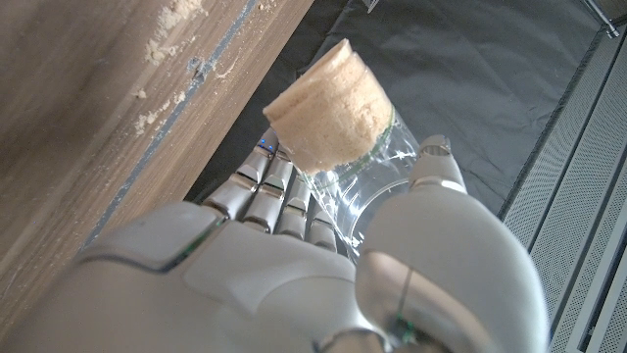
The surface at column 169, row 116 and the surface at column 74, row 111 are 11.3 centimetres apart.
In the real scene, the surface at column 500, row 152 and the surface at column 472, row 39 are separated by 34.1 centimetres, point to point.
The surface at column 217, row 120 sits 40.7 centimetres from the camera.
The distance from the camera to the surface at column 500, row 152 is 71.7 centimetres.
The scene depth at the surface at column 74, row 111 is 14.1 centimetres.
